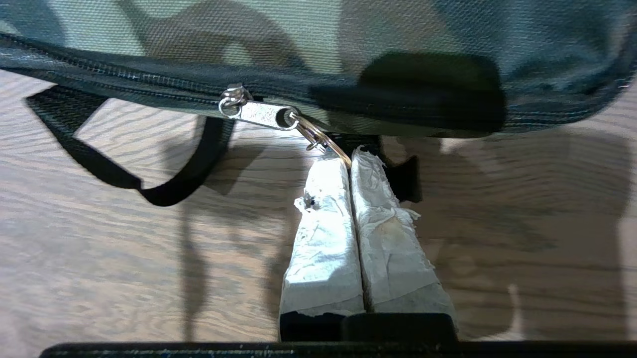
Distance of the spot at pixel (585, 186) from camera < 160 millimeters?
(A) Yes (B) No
B
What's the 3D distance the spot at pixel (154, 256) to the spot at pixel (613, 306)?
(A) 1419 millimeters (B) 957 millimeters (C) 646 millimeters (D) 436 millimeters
D
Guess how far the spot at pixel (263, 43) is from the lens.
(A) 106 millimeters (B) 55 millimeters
A
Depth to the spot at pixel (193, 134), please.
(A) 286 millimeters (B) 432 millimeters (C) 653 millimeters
A
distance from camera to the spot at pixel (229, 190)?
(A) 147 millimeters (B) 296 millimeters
B
